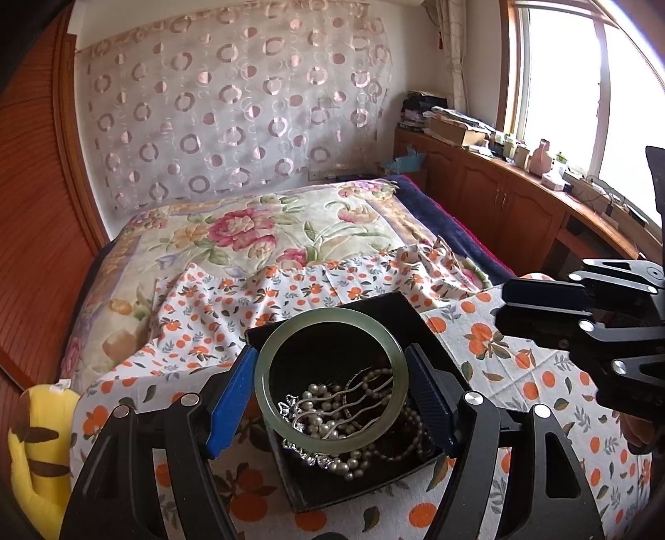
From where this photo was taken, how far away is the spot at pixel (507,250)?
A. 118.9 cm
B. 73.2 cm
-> A
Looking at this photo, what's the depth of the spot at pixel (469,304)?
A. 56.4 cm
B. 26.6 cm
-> B
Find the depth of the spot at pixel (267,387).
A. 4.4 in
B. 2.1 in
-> A
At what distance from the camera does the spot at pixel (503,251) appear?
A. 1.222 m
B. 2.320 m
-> A
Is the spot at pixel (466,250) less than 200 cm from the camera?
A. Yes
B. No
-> A
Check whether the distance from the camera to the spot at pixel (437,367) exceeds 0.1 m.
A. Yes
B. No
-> A
